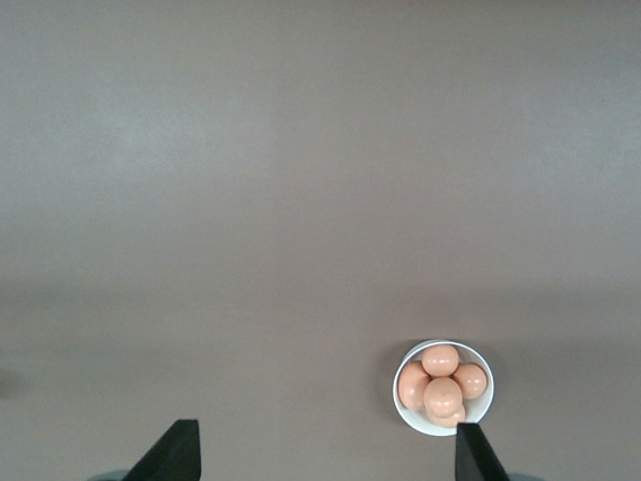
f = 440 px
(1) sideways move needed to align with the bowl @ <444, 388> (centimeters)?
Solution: I'd say 10.7 centimeters right.
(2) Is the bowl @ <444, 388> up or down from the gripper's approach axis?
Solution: It's down.
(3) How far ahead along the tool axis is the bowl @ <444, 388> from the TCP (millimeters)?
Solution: 313 millimeters along the approach axis.
